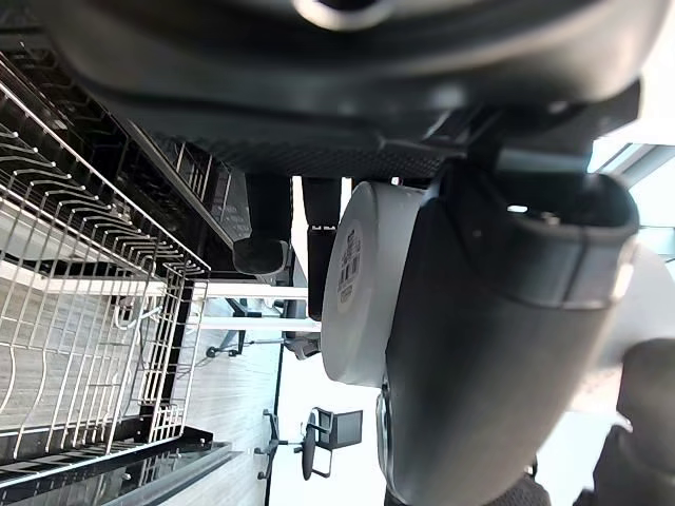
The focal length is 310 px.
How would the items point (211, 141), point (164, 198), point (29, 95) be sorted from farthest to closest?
point (164, 198)
point (29, 95)
point (211, 141)

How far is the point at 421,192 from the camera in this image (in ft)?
0.297

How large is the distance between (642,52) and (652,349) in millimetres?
74

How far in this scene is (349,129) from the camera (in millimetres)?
53

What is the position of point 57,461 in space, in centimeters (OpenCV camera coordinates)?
(-35.0, 22.9, 36.3)

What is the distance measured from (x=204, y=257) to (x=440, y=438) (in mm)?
611

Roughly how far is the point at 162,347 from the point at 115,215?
0.275 m

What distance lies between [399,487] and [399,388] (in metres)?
0.024

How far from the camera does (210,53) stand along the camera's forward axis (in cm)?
4.1

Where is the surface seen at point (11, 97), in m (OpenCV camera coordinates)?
(-0.288, -0.143, 0.255)

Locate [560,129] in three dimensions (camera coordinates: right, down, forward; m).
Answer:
(0.031, -0.021, 0.047)

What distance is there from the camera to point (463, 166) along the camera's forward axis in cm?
5.4

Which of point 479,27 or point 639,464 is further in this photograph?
point 639,464

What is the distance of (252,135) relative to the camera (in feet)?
0.187

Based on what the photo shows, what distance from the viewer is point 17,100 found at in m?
0.261

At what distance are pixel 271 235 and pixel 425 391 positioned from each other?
9.9cm

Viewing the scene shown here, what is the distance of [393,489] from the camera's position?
0.239 feet

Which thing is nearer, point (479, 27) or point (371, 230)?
point (479, 27)

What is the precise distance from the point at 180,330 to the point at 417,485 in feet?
2.210

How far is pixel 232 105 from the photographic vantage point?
49mm

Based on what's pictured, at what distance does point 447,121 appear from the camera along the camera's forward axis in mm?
51

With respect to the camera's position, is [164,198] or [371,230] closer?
[371,230]

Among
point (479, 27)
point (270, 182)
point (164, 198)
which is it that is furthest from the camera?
point (164, 198)
